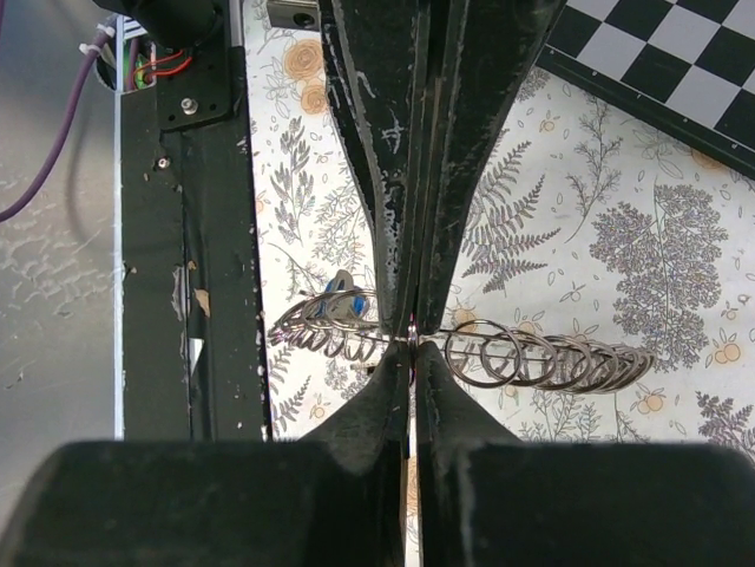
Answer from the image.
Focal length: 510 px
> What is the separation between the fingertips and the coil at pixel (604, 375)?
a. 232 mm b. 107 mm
a
